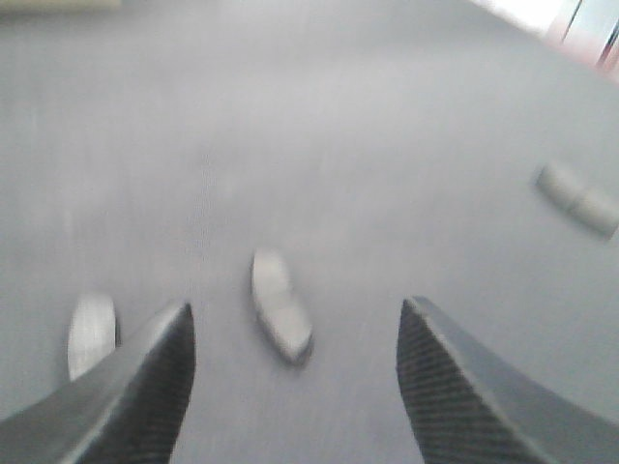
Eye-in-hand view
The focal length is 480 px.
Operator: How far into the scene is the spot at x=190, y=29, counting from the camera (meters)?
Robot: I'd estimate 0.821 m.
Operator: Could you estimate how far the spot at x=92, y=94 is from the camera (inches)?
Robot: About 25.1 in.
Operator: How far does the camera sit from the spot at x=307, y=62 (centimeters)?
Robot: Maybe 77.3 cm.
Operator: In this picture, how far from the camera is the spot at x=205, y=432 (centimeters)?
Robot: That's 32.8 cm.
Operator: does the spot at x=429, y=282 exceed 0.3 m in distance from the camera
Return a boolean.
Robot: True
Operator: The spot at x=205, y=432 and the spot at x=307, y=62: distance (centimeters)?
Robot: Roughly 59.8 cm in a straight line.
